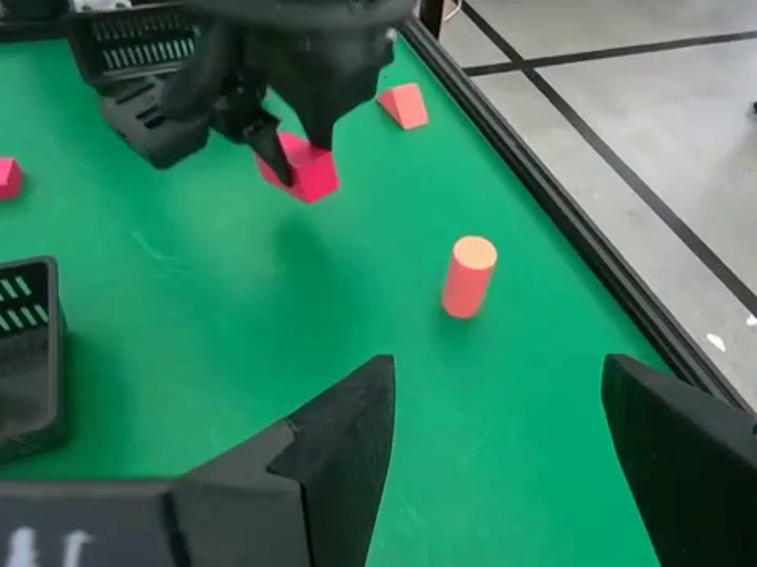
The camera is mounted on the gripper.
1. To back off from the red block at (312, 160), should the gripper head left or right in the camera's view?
right
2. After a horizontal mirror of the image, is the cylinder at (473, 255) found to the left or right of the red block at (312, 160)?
left
